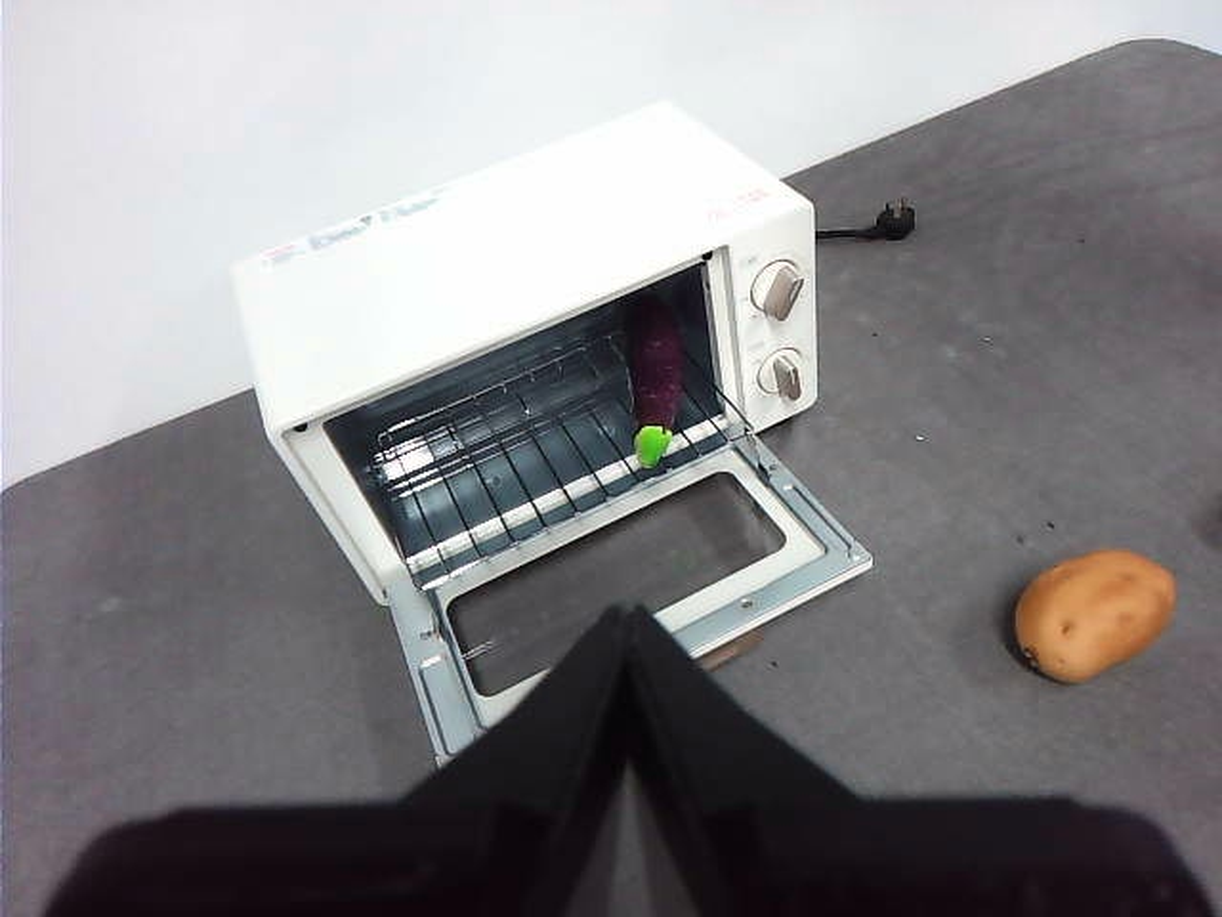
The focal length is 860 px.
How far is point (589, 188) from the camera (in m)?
0.608
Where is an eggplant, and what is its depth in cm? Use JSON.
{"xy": [655, 342], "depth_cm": 60.8}
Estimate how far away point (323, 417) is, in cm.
49.6
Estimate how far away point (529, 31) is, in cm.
77.3
